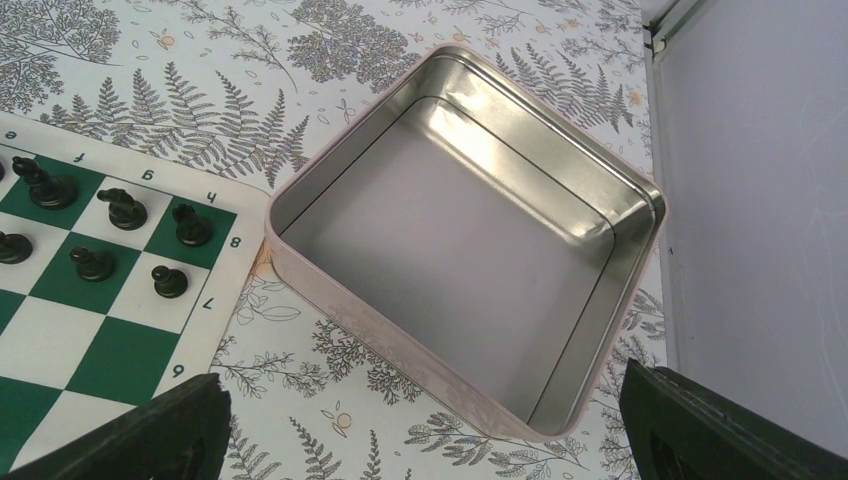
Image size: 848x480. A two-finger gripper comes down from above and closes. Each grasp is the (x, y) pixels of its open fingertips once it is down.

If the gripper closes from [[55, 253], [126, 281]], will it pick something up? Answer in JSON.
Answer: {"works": true}

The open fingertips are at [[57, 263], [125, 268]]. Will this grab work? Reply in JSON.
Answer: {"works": true}

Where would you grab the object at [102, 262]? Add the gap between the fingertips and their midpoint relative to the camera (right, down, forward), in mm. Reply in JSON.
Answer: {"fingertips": [[62, 252], [124, 277]], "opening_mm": 32, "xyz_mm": [-171, 11, 219]}

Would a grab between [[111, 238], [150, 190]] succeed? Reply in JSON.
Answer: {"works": true}

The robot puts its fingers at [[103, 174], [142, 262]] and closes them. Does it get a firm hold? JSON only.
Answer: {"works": true}

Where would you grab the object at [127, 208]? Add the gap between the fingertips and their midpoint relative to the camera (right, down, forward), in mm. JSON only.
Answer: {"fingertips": [[79, 219], [175, 209]], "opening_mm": 45, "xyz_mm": [-162, -16, 231]}

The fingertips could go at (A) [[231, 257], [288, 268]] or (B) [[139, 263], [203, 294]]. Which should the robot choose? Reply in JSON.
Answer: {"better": "B", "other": "misses"}

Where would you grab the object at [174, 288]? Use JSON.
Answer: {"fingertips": [[141, 268], [196, 295]]}

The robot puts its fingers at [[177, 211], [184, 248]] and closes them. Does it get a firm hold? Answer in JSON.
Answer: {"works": true}

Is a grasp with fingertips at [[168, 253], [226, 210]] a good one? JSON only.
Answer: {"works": true}

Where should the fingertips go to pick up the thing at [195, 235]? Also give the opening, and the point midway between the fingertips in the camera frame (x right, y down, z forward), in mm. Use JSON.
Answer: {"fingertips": [[165, 206], [217, 255]], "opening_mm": 41, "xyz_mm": [-130, -7, 237]}

